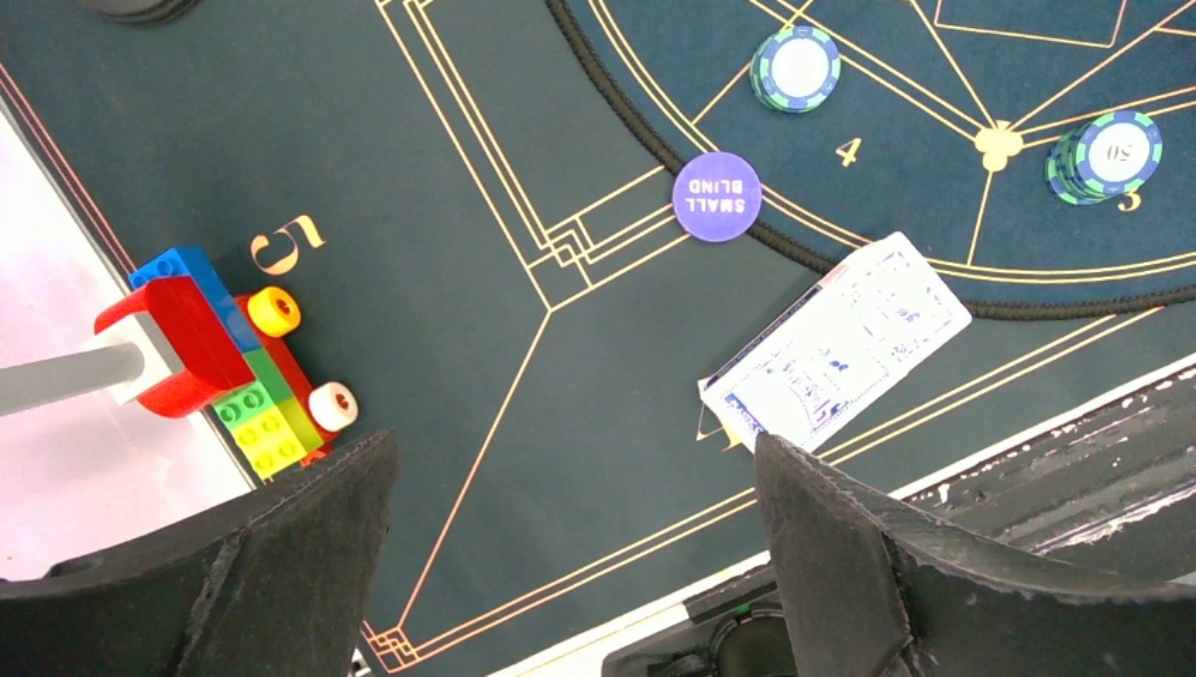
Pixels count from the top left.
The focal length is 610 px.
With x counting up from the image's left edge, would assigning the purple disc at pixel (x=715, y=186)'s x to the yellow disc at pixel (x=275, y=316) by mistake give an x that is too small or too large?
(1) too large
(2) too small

(1) too large

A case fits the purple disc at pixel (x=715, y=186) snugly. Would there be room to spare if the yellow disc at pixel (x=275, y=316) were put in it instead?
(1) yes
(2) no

(1) yes

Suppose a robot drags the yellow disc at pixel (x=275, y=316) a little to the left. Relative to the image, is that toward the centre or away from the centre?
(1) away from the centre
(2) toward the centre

(1) away from the centre

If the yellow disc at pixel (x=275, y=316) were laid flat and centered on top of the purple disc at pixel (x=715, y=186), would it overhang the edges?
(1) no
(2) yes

(1) no

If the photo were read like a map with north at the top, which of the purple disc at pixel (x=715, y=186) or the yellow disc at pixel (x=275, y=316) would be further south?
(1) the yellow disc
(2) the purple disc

(1) the yellow disc

